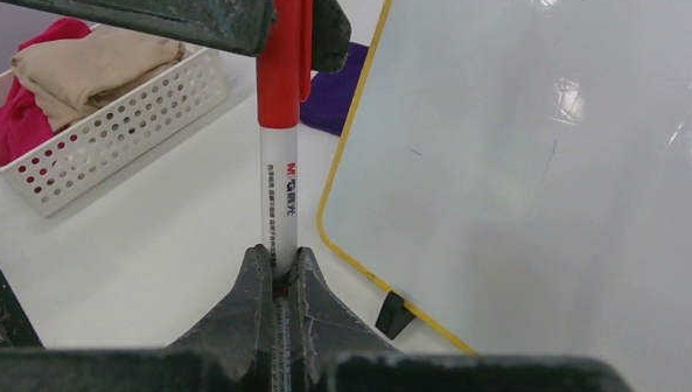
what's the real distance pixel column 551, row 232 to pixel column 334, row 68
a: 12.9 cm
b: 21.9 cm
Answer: b
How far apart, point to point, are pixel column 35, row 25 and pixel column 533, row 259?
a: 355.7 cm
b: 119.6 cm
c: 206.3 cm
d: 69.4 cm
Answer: d
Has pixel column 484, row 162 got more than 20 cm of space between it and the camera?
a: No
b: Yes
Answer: b
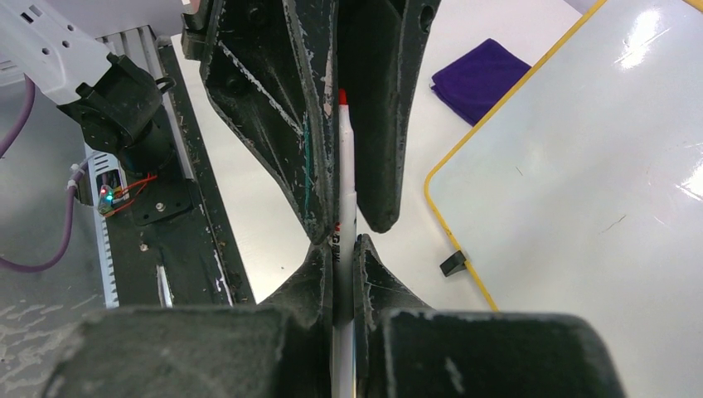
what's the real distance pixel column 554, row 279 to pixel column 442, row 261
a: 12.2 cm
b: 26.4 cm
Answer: a
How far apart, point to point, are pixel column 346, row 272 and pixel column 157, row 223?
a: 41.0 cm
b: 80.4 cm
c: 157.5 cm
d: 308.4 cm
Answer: a
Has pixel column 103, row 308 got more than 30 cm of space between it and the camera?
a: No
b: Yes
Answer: b
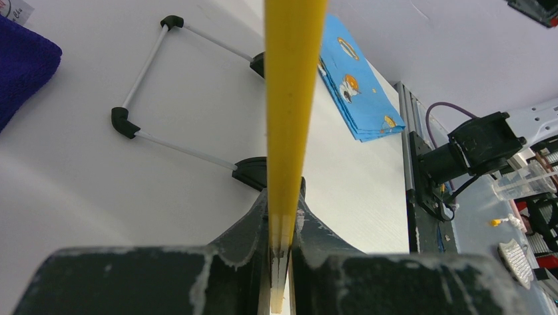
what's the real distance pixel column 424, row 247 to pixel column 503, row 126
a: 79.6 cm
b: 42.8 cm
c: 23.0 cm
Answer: c
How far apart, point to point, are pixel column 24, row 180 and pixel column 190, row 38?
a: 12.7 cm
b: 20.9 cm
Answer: b
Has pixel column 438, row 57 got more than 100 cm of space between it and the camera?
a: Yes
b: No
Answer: b
